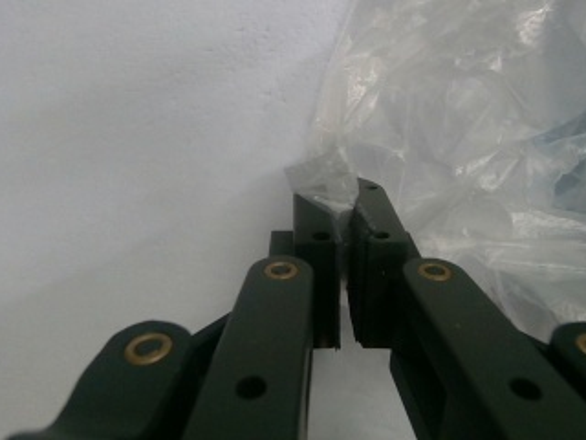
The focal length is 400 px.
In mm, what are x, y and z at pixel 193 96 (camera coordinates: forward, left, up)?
(126, 31, 39)

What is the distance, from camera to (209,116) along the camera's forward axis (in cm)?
12.5

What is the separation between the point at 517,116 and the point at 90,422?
0.490ft

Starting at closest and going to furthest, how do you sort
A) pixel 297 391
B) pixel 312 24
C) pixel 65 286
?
pixel 297 391 → pixel 65 286 → pixel 312 24

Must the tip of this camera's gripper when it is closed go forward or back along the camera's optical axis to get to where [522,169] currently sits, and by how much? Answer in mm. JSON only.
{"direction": "forward", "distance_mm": 23}

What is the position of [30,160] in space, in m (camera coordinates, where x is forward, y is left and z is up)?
(0.107, 0.070, 0.016)

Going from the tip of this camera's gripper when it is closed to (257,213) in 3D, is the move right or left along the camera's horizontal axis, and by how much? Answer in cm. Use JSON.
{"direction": "left", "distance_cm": 2.4}

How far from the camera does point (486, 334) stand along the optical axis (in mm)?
58

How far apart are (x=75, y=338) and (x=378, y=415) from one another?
0.078 metres

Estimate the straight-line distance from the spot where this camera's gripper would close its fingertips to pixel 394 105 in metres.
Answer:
0.049

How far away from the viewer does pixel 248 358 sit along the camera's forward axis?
0.057 meters

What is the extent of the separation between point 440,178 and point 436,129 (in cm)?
1.7

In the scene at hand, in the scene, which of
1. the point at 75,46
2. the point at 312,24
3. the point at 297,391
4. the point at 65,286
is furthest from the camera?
the point at 312,24

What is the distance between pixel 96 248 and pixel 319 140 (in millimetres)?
69

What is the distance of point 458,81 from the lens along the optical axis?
135mm

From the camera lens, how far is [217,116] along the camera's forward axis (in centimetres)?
12.5

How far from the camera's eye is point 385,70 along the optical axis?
0.135 m

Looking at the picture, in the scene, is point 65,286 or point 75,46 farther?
point 75,46

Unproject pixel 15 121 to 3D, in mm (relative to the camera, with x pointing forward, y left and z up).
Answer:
(110, 75, 27)

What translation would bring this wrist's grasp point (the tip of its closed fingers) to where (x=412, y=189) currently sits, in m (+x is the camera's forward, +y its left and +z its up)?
(0.014, -0.024, 0.012)

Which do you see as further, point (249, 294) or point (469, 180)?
point (469, 180)

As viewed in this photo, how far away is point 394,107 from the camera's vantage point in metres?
0.131

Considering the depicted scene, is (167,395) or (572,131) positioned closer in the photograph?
(167,395)

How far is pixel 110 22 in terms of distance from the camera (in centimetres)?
12.8

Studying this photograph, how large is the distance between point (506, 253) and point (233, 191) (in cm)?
9.1

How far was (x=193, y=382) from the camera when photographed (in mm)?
61

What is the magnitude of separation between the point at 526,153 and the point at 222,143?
0.104 meters
